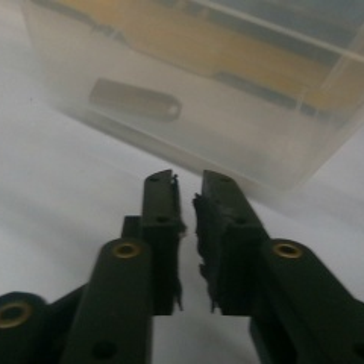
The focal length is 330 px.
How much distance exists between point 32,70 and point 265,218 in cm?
14.4

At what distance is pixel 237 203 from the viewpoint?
0.086 metres

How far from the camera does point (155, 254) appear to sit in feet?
0.248

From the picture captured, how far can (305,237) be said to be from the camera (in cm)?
14.7

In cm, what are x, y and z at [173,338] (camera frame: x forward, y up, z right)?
(11.6, -5.5, -0.3)

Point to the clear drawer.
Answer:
(228,98)

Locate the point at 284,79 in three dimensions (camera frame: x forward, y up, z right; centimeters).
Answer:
(17.5, 5.3, 5.2)

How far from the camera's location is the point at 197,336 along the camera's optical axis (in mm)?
118

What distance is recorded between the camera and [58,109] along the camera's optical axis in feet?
0.531

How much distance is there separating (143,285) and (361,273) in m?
0.117

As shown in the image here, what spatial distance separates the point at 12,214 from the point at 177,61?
12.3 centimetres

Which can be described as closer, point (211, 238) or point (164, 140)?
point (211, 238)

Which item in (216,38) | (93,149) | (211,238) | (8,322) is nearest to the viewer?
(8,322)

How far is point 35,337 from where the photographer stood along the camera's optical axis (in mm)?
51

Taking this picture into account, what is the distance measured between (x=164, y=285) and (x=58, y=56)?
0.158 meters

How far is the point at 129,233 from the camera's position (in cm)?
8.5

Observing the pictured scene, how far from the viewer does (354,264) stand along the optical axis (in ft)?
0.474

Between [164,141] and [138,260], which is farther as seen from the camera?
[164,141]
